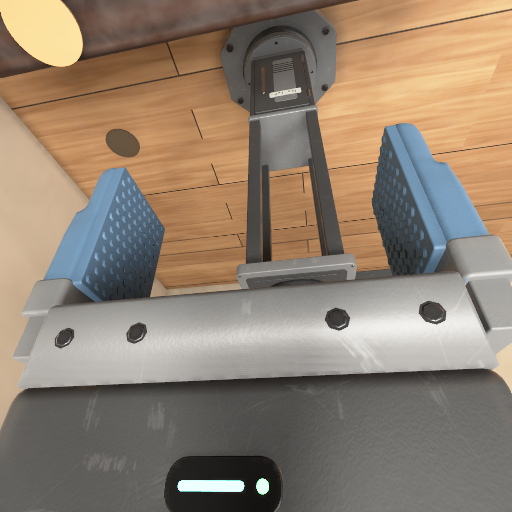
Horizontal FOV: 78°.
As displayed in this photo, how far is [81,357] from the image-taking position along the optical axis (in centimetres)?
6.8

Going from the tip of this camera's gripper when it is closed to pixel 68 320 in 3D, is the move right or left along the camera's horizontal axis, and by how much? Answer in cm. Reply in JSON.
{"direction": "left", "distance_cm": 4.4}

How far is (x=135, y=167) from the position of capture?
1456mm

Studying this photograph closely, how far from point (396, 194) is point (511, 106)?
1560 millimetres

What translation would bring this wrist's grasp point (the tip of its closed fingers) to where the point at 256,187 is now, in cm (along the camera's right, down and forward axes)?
(0.1, -10.8, 49.8)

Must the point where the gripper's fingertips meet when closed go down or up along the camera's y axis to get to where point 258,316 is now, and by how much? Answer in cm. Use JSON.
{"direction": "down", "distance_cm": 4.1}

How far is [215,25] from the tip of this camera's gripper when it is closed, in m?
0.386

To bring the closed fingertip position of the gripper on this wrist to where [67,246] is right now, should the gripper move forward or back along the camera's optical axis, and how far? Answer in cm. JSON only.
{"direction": "back", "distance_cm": 3.0}

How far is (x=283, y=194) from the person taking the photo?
1.592 m

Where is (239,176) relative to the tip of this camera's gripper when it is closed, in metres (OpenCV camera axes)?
(-0.079, -0.351, 1.369)

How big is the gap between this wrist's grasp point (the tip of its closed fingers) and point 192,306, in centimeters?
7.2

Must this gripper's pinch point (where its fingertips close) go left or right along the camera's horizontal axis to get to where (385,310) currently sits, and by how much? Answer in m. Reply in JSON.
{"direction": "right", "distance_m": 0.026}

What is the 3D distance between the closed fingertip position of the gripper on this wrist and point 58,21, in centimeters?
44.9

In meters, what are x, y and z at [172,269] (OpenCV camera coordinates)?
(-0.579, 0.094, 2.173)

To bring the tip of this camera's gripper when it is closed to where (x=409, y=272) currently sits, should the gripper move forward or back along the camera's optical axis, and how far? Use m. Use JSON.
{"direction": "back", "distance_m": 0.033}

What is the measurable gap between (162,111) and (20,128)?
22.89 inches

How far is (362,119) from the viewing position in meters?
1.257

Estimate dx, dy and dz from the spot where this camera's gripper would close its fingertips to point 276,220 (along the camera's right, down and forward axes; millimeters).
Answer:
(115, -170, 1626)

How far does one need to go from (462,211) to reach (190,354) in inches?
2.93

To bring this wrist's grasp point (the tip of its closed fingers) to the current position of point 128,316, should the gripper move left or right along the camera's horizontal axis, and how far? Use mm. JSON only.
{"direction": "left", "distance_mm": 29}
